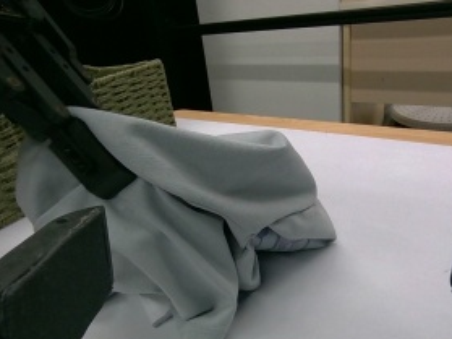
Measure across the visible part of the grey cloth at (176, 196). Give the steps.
Physical size ≈ 15.2 cm
Opposite edges: (71, 109), (257, 262)
Size in the image = √((257 - 71)² + (262 - 109)²) = 241 px
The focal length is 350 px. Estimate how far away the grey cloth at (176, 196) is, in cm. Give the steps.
Distance = focal length · physical size / size in the image = 350 · 15.2 / 241 = 22.1 cm
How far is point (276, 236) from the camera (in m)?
0.259
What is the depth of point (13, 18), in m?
0.199
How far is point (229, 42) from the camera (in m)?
1.646
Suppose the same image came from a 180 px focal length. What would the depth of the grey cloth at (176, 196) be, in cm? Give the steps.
Distance = focal length · physical size / size in the image = 180 · 15.2 / 241 = 11.4 cm
